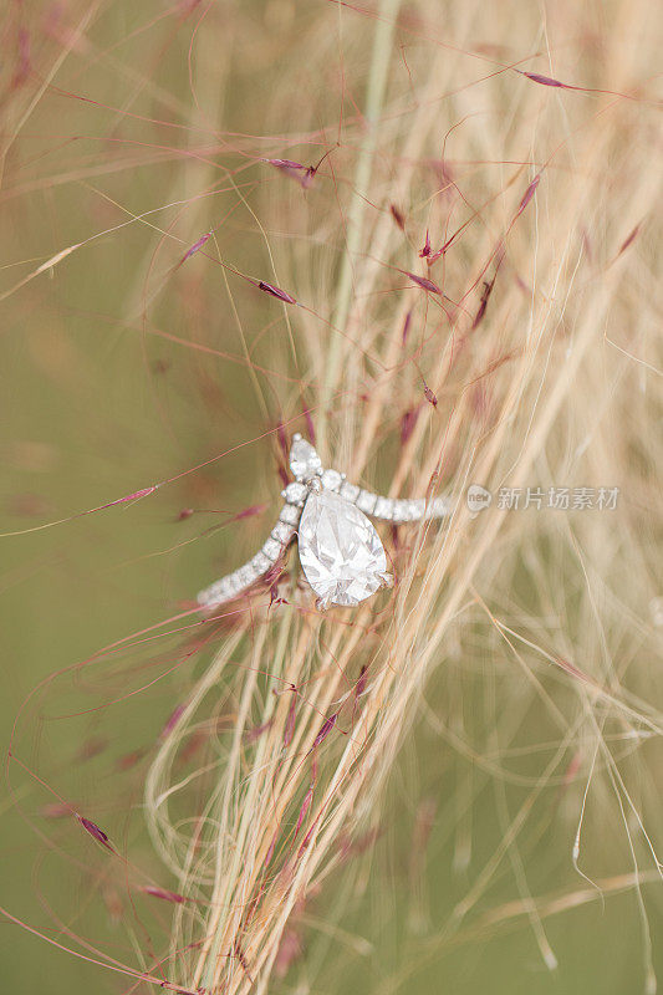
Measure the pear-shaped diamond located at (340, 550) to the surface at (605, 52), straight line.
Roughly 4.4 cm
If I'm looking through this camera, how far away is the pear-shaped diamond located at (340, 550)?
Roughly 7.6 cm
How much distance separates the camera from the jewelry on grass?
Roughly 7.6 cm
I'm checking: the surface at (605, 52) further than 3 cm from the camera? Return a boolean.
True
Let me know the depth of the surface at (637, 425).
Roughly 8.6 cm
